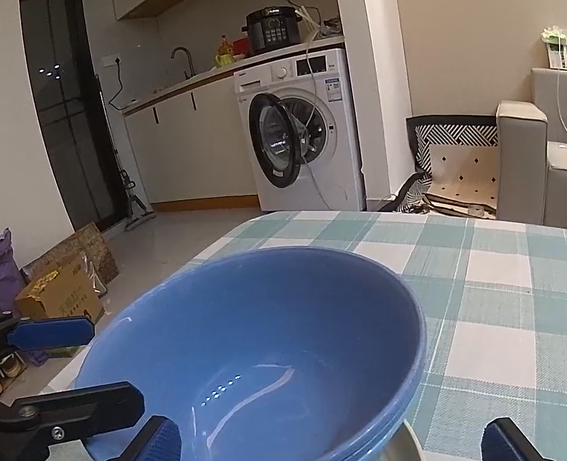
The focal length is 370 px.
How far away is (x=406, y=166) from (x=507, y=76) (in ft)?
2.472

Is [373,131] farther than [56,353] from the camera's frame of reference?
Yes

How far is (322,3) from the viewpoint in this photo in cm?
171.1

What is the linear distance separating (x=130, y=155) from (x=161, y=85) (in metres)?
0.617

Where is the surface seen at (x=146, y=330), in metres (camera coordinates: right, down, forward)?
(-0.079, 0.053, 0.193)

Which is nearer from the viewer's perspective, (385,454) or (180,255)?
(385,454)

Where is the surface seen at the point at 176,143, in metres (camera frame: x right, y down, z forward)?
(-0.687, -0.578, 2.261)

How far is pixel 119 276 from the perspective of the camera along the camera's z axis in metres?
1.784

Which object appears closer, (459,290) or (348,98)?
(459,290)

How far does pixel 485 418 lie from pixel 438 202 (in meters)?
1.660

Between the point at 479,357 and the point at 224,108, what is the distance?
1947 millimetres

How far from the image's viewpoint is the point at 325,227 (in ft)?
1.770

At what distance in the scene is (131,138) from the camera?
8.072ft

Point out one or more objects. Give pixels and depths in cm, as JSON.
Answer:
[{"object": "green-and-white checked cloth", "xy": [555, 360], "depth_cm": 21.2}, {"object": "washing machine", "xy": [303, 125], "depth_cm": 158.7}]

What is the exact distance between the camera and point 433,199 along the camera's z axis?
173.4 centimetres

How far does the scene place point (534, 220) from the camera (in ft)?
3.630

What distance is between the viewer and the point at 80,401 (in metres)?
0.106

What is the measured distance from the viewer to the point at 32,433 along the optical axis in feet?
0.275
